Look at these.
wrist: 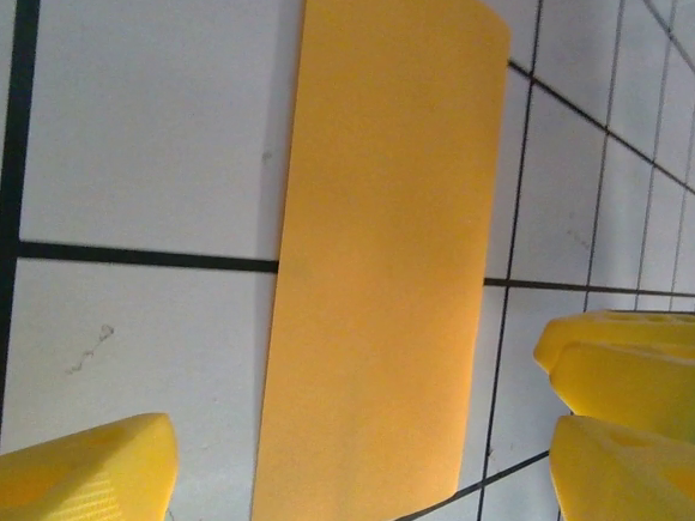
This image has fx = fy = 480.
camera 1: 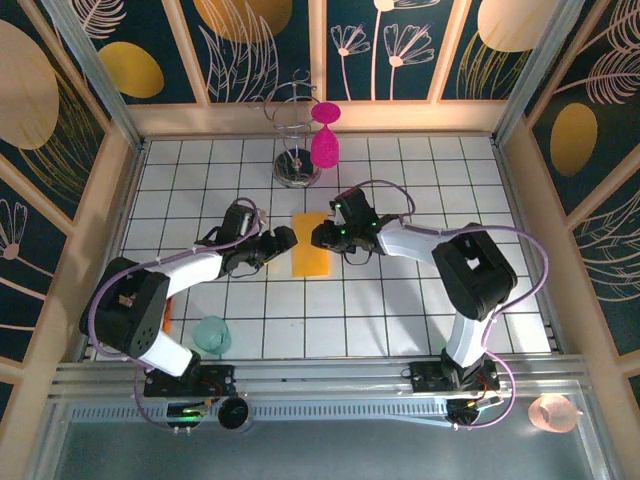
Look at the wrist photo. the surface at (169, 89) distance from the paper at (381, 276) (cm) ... 9
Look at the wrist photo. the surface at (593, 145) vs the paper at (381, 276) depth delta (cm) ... 11
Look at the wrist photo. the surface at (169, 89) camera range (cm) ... 12
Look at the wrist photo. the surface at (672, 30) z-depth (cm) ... 36
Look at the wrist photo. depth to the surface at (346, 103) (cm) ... 15
